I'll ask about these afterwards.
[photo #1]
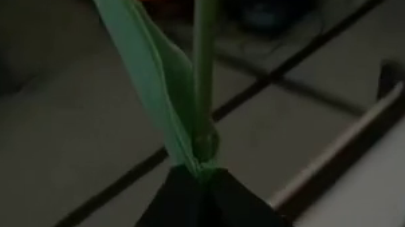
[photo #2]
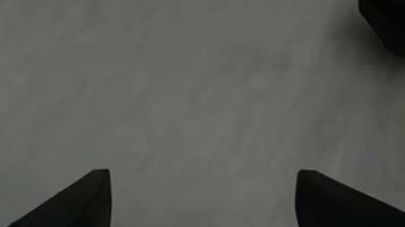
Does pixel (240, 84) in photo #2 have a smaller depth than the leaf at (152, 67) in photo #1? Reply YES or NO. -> NO
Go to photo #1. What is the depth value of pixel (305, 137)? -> roughly 6.0 ft
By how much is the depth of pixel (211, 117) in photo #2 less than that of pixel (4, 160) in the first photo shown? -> 6.2 ft
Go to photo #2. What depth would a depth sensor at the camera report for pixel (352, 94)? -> roughly 0.7 ft
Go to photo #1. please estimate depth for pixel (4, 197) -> roughly 6.2 ft
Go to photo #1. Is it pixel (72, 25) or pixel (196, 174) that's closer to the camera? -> pixel (196, 174)
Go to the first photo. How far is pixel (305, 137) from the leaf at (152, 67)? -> roughly 5.8 ft
